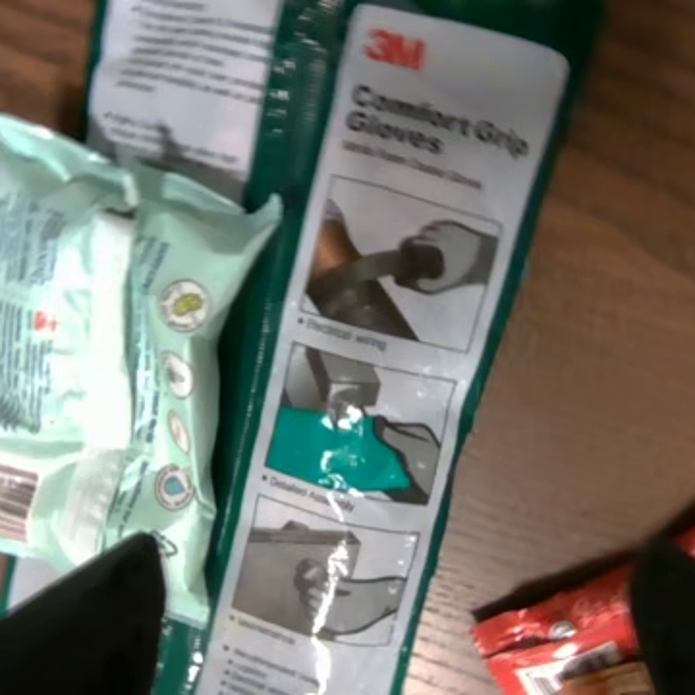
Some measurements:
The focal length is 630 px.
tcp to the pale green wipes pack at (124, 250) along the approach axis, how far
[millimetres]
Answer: 80 millimetres.
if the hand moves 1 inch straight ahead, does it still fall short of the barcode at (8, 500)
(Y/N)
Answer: Y.
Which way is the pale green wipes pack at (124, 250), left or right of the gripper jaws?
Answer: Left.
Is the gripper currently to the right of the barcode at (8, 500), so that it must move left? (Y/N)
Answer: Y.
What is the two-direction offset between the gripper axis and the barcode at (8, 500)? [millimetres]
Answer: 108 millimetres left; 44 millimetres down.
